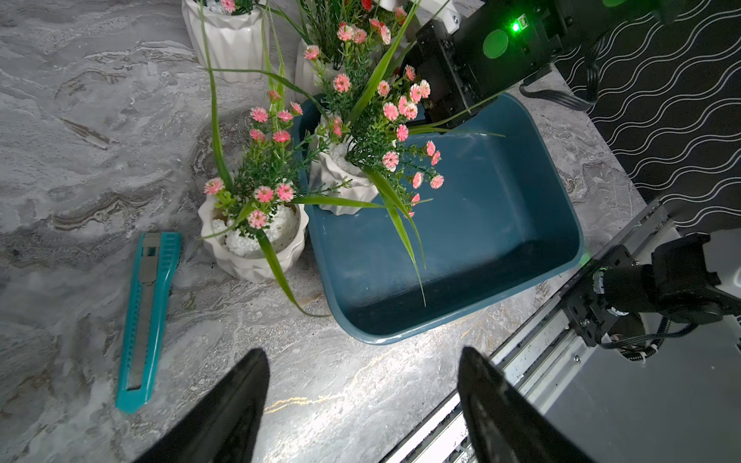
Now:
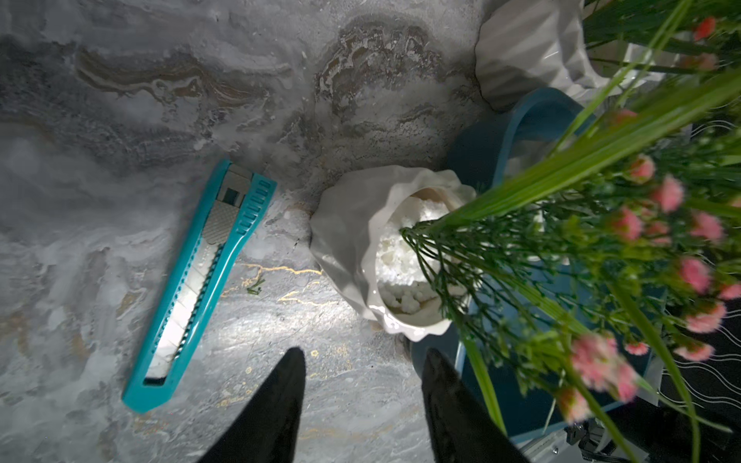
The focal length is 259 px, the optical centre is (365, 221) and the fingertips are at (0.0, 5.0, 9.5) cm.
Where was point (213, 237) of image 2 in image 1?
[147, 279]
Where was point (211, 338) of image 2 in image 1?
[171, 351]
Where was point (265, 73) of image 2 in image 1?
[157, 180]
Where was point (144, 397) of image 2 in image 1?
[129, 400]
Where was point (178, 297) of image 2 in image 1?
[136, 326]
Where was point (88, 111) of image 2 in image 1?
[64, 244]
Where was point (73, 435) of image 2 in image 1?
[93, 447]
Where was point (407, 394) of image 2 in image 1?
[359, 348]
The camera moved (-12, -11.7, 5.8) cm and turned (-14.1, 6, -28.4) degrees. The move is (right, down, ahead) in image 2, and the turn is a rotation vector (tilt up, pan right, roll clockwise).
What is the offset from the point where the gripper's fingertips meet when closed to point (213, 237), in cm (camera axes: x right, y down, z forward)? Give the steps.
Match in image 1: (147, 279)
Lens distortion: small
Corrected for the turn = (147, 279) rotated by (14.1, -6, 28.4) degrees = (104, 87)
Shift in y = 87 - 237 = -150 px
Pixels from centre = 87 - 221 = -134 px
Depth = (focal length * move down - pixels from centre * move ahead) / shift = (259 * (-11.7) - (-134) * 5.8) / (-150) = (-3030.3 - (-777.2)) / (-150) = -2253.1 / (-150) = 15.0 cm
Right of the camera = (x - centre x) * depth / focal length = (213 - 365) * 15.0 / 259 = -8.8 cm
Down from the camera = (y - centre y) * depth / focal length = (237 - 221) * 15.0 / 259 = 0.9 cm
From the fingertips = (right, down, depth) - fingertips = (-8.8, 0.9, 15.0) - (0.0, 5.0, 9.5) = (-8.8, -4.1, 5.5) cm
If I closed now, would that point be between the fingertips? no
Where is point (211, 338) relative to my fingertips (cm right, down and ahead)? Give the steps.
Match in image 1: (171, 351)
Lens distortion: small
Corrected for the turn = (171, 351) rotated by (14.1, -6, 28.4) degrees = (110, 174)
Shift in y = 174 - 338 = -164 px
Pixels from centre = 174 - 221 = -47 px
Depth = (focal length * move down - pixels from centre * move ahead) / shift = (259 * (-11.7) - (-47) * 5.8) / (-164) = (-3030.3 - (-272.6)) / (-164) = -2757.7 / (-164) = 16.8 cm
Right of the camera ~ -10.0 cm
Down from the camera ~ 7.2 cm
From the fingertips = (right, down, depth) - fingertips = (-10.0, 7.2, 16.8) - (0.0, 5.0, 9.5) = (-10.0, 2.2, 7.3) cm
If I closed now, would that point be between the fingertips? no
